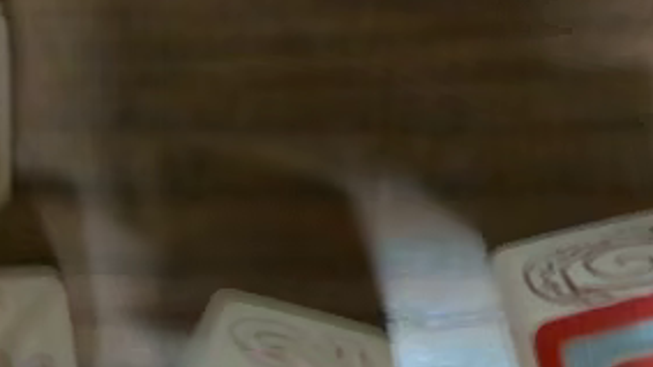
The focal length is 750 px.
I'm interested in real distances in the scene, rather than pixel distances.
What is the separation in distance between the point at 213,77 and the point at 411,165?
0.112 feet

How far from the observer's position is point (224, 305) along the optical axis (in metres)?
0.124

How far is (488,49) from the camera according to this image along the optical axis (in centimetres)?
11.6

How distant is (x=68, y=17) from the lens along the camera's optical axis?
11.7 cm

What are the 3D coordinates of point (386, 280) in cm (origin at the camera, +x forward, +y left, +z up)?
(12.4, -1.0, -1.6)

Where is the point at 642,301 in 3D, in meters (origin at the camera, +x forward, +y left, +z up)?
(0.093, -0.039, -0.015)

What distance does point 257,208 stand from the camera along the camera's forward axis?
0.400ft

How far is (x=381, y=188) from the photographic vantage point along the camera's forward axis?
121mm

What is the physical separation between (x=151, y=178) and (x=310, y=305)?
0.109 feet

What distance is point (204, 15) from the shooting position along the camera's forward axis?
0.116 metres

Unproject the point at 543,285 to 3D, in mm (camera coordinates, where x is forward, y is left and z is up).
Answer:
(105, -30, -14)

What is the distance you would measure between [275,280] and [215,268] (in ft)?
0.033

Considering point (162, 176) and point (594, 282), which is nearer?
point (594, 282)

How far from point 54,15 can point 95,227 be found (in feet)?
0.113

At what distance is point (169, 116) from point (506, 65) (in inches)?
2.11

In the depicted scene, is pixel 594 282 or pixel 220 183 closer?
pixel 594 282

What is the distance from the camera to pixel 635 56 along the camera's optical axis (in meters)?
0.115

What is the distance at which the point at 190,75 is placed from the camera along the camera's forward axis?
0.118 meters

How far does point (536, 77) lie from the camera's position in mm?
116
